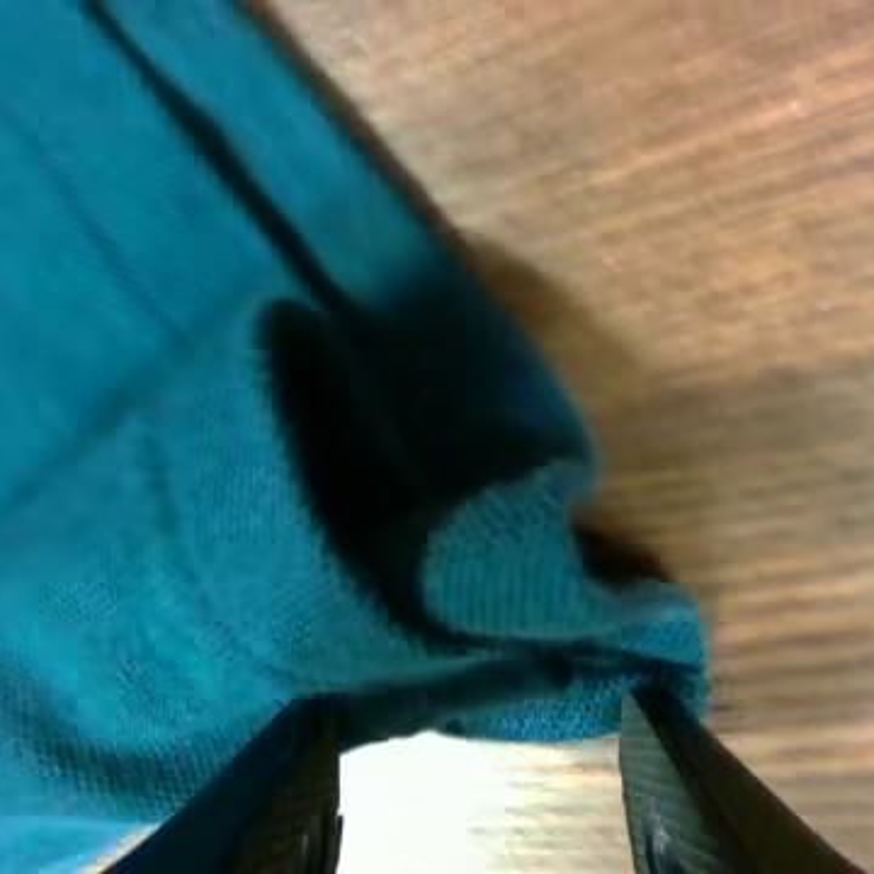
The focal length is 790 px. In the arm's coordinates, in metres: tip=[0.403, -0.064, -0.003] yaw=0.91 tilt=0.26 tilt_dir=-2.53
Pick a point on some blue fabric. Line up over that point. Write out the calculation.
Blue fabric: at (161, 447)
Where the gripper would land: (500, 711)
Error right in the image: about -0.043 m
Error up in the image: about 0.031 m
Image right, in the arm's axes = (cos(yaw), sin(yaw)) = (cos(0.91), sin(0.91)) = (0.614, 0.790)
Image up, in the arm's axes = (-sin(yaw), cos(yaw)) = (-0.790, 0.614)
Move = error right * image right + error up * image up = -0.043 * (0.614, 0.790) + 0.031 * (-0.790, 0.614) = (-0.051, -0.015) m
Target = tip + move = (0.403, -0.064) + (-0.051, -0.015) = (0.352, -0.079) m
Distance to move = sqrt((-0.051)^2 + (-0.015)^2) = 0.053 m
Lined up already (within 0.02 m)? 0.053 >= 0.02, so no
